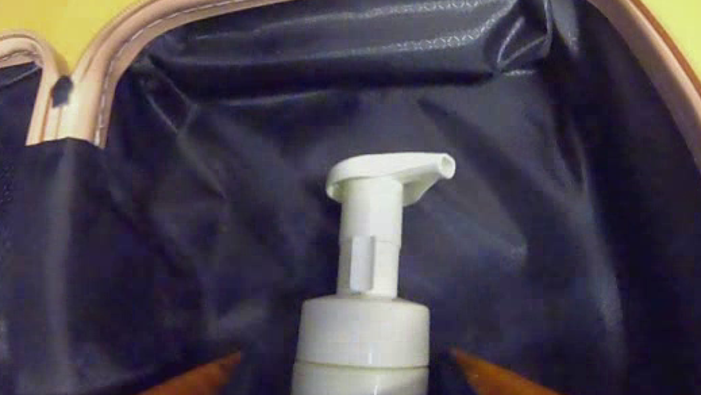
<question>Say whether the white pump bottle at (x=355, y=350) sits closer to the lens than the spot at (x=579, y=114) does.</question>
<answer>Yep</answer>
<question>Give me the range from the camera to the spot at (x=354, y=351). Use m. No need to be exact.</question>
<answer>0.11 meters</answer>
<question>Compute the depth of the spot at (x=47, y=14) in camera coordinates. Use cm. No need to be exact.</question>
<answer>25 centimeters</answer>
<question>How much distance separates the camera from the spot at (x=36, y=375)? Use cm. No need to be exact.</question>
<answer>10 centimeters</answer>
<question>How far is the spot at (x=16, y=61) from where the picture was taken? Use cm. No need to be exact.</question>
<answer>16 centimeters</answer>
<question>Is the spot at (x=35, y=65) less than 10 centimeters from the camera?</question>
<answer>Nope</answer>
